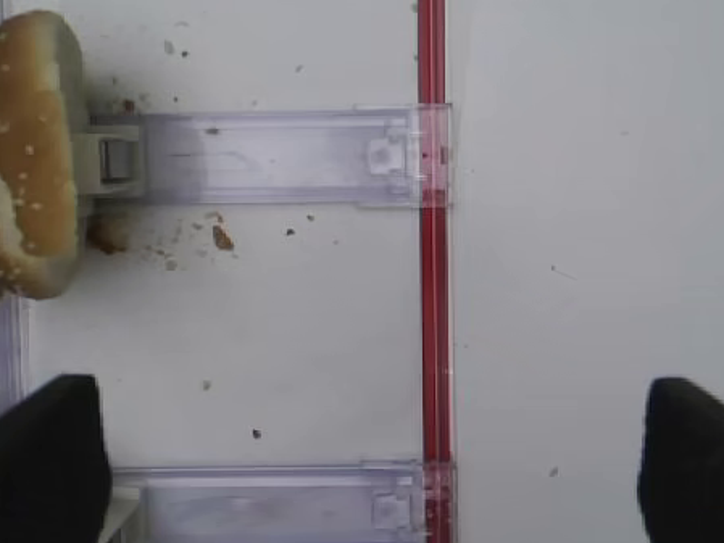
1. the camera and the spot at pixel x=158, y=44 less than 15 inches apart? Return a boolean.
true
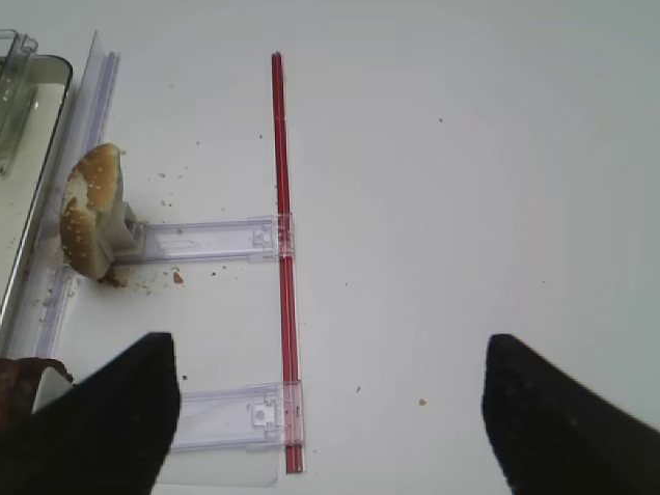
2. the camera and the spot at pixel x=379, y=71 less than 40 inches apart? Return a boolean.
true
